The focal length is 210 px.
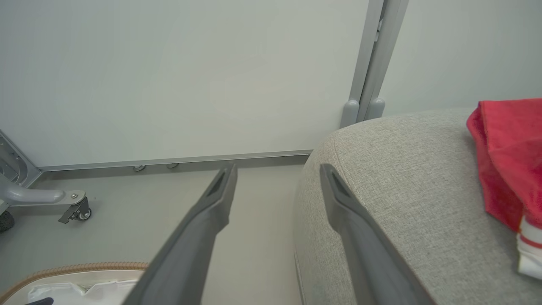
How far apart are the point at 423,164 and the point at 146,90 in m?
0.54

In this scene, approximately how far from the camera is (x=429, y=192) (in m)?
0.17

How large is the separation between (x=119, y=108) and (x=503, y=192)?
2.184ft

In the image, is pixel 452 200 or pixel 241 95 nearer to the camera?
pixel 452 200

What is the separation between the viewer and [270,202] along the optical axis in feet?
1.89

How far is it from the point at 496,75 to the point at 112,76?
3.046ft

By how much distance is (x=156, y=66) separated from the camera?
44.6 centimetres

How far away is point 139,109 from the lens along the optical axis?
50.9cm

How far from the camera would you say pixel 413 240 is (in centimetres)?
15.2

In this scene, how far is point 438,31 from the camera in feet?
1.41

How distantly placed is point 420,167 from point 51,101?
2.430ft

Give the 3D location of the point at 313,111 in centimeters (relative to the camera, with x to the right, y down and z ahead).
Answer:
(11.4, -10.6, 54.4)

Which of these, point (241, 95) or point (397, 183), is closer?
point (397, 183)

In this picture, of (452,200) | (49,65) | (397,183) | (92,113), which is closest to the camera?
(452,200)

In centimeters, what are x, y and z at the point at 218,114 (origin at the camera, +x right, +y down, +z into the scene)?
(-13.4, -9.7, 53.2)

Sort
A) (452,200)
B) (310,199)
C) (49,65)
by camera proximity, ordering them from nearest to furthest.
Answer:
(452,200) < (310,199) < (49,65)

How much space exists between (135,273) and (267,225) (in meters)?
0.29

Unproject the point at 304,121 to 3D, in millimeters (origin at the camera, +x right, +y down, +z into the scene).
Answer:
(91, -82, 561)

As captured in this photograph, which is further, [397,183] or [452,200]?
[397,183]

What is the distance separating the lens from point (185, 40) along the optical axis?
41.8 cm

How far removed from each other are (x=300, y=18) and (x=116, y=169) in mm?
732

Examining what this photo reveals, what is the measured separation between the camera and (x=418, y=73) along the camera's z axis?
1.605 ft

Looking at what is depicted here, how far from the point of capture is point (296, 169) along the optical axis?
0.67 m
